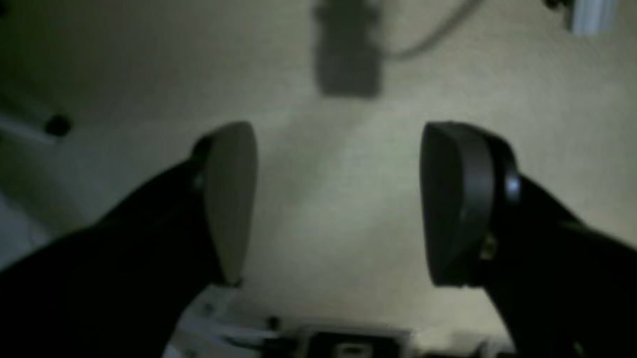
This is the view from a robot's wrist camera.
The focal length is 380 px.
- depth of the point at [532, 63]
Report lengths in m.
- Estimated at 0.159 meters.
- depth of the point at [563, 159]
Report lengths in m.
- Estimated at 0.180 meters.
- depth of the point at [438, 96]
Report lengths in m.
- Estimated at 0.176 meters.
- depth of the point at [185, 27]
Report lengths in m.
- Estimated at 0.183 meters.
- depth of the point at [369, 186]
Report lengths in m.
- Estimated at 0.218 meters.
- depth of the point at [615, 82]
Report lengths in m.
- Estimated at 0.156 meters.
